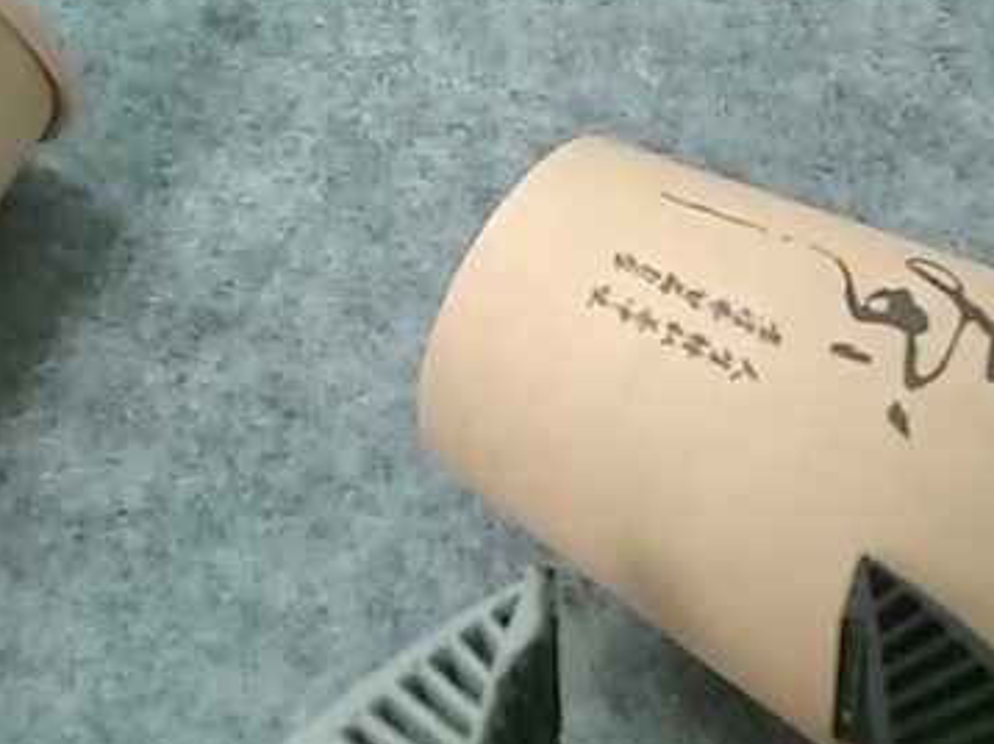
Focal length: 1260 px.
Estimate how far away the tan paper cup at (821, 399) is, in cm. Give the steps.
True size ≈ 5.7 cm
Opposite edges: (736, 682), (873, 230)
Size in the image = √((873 - 736)² + (682 - 230)²) = 472 px
Depth = focal length · true size / size in the image = 1260 · 5.7 / 472 = 15.2 cm
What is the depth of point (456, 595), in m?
0.195
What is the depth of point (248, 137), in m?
0.226
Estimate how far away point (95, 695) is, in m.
0.187
